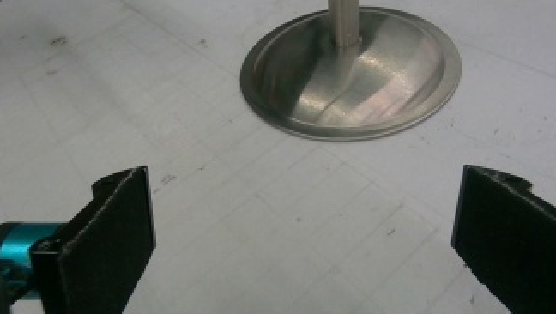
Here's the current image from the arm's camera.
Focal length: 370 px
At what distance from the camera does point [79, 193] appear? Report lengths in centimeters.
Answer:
Estimated at 22.2 centimeters.
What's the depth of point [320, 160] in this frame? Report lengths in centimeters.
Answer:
Its depth is about 21.2 centimeters.
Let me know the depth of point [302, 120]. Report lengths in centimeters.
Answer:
Somewhere near 23.0 centimeters.
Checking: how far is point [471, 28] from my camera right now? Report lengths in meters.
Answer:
Looks like 0.272 meters.
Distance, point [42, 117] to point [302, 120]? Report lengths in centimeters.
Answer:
Approximately 20.2 centimeters.
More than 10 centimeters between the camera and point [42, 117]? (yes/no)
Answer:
Yes
